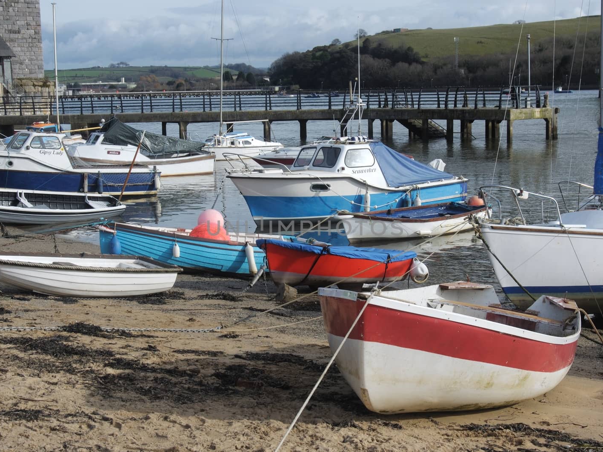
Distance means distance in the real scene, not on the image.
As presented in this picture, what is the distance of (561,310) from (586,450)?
2249 mm

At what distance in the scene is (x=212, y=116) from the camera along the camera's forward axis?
3954cm

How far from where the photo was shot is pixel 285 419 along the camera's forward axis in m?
5.79

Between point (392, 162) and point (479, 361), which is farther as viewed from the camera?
point (392, 162)

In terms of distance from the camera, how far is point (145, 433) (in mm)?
5363

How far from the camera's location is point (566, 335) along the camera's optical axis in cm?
688

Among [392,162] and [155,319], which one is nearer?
[155,319]

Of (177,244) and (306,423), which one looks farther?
(177,244)

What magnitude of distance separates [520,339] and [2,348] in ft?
16.2

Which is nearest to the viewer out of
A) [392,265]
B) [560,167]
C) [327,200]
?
[392,265]

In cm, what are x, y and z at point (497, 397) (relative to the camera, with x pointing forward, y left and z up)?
(620, -172, -151)

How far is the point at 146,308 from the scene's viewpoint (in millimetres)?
10022

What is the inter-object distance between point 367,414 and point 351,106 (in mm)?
23855

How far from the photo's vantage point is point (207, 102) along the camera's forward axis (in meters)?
77.3

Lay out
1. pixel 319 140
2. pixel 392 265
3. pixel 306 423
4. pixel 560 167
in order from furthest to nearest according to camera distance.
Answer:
pixel 560 167 > pixel 319 140 > pixel 392 265 > pixel 306 423

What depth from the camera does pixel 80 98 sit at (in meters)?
59.2

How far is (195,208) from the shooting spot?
22.6 meters

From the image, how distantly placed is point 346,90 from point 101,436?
49234mm

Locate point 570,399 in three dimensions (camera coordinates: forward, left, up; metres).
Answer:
(6.82, -2.60, -1.68)

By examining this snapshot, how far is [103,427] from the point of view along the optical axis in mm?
5410

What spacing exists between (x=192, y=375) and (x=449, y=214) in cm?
1062

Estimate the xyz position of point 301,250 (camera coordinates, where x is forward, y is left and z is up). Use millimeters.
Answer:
(11125, -7, -389)

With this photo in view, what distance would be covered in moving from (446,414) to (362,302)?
146 centimetres
